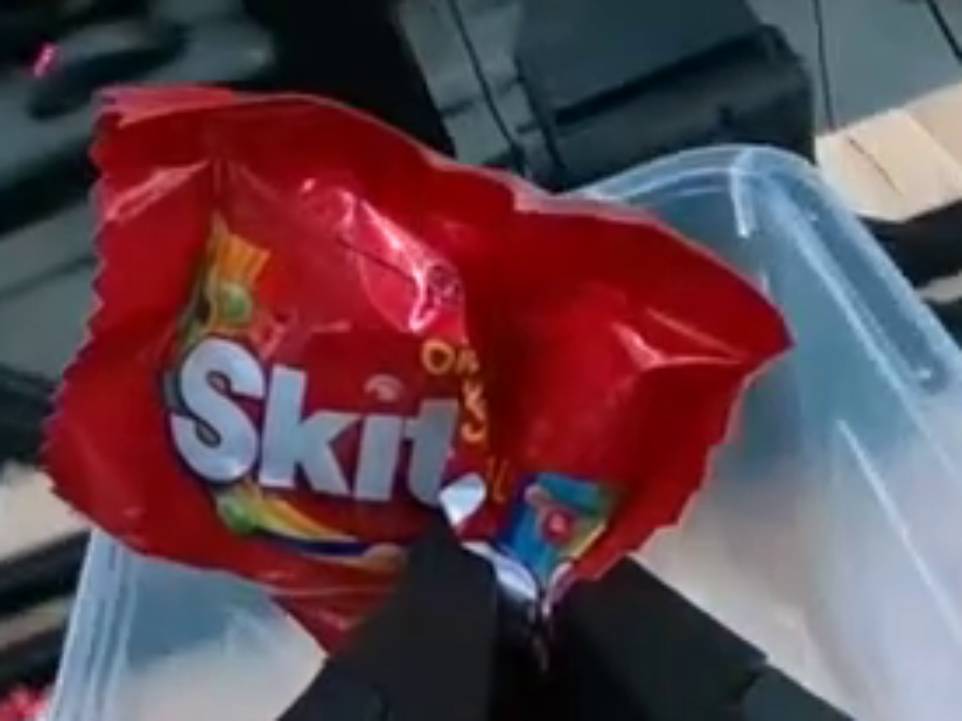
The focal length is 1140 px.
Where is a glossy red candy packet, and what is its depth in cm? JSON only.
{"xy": [411, 341], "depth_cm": 10.6}
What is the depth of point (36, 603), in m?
0.493
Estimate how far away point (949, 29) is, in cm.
218.5
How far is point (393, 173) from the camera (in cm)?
11.0
